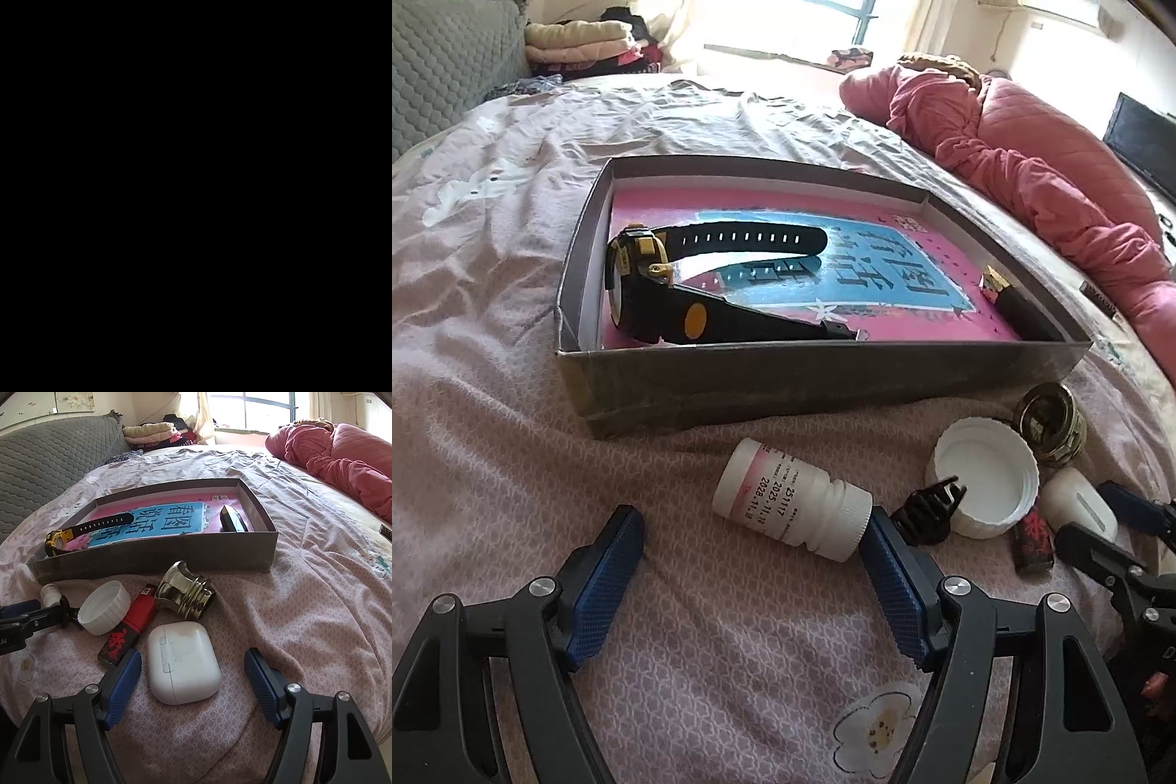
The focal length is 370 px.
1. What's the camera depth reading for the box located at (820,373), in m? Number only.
0.122
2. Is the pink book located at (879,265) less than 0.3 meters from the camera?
yes
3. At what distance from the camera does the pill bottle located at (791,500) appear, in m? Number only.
0.103
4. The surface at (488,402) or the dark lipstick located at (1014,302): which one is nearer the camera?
surface at (488,402)
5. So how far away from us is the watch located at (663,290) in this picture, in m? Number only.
0.113
